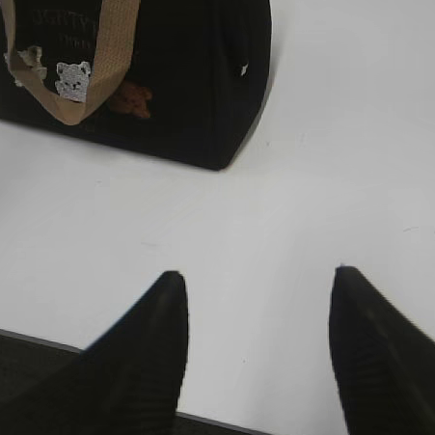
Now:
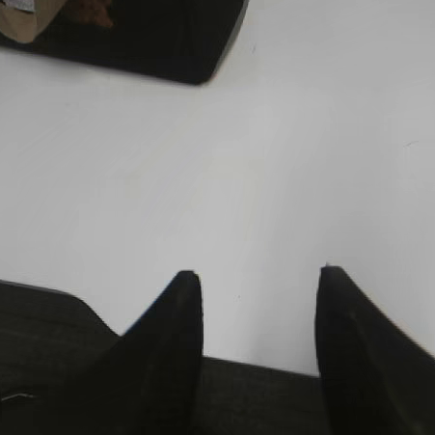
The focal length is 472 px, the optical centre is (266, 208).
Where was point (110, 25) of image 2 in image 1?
[147, 116]
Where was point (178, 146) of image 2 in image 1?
[196, 221]
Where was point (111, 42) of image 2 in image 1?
[146, 131]
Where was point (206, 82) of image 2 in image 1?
[225, 169]
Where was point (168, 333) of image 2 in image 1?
on the gripper
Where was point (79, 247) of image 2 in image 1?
[95, 308]
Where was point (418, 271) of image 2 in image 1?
hidden
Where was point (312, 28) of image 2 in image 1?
[321, 129]
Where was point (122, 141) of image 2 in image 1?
[146, 215]
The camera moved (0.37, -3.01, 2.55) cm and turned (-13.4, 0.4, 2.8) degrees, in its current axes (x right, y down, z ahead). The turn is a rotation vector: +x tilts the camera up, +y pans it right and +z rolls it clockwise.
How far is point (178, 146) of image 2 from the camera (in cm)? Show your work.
In image 1: (196, 221)
Lens distortion: small
With the camera's turn undone = (196, 221) rotated by (13.4, -0.4, -2.8) degrees = (189, 113)
Shift in y = 113 - 146 = -33 px
Pixels from centre = 113 - 208 = -95 px
Depth = (focal length * move down - pixels from centre * move ahead) / shift = (472 * (-3.01) - (-95) * 2.55) / (-33) = (-1420.72 - (-242.25)) / (-33) = -1178.47 / (-33) = 35.7 cm
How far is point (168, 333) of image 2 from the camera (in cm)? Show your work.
In image 1: it moves with the camera, so can't triangulate
Depth by eye ~ 8.6 cm
